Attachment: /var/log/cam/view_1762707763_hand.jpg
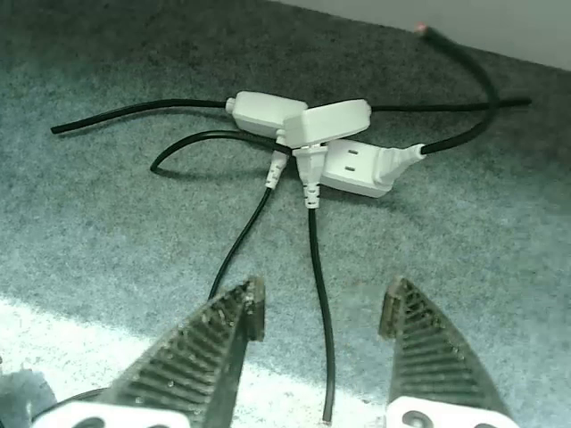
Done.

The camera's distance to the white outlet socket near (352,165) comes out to 10.4 in.
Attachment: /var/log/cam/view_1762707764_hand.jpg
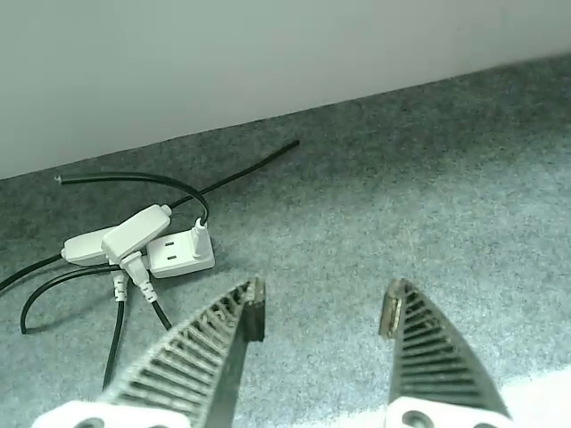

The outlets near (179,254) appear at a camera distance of 12.4 in.
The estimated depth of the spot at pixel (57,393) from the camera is 12.0 in.
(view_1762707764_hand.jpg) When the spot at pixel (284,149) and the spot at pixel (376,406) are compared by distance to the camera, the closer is the spot at pixel (376,406).
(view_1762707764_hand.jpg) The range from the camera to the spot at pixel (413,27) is 12.9 in.
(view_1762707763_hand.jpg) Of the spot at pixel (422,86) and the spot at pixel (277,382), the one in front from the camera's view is the spot at pixel (277,382).
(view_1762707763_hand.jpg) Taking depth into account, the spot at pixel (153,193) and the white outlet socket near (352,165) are 5.5 in apart.
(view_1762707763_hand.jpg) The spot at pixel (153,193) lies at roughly 11.1 in from the camera.
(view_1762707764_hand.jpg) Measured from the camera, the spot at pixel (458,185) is 13.3 in away.
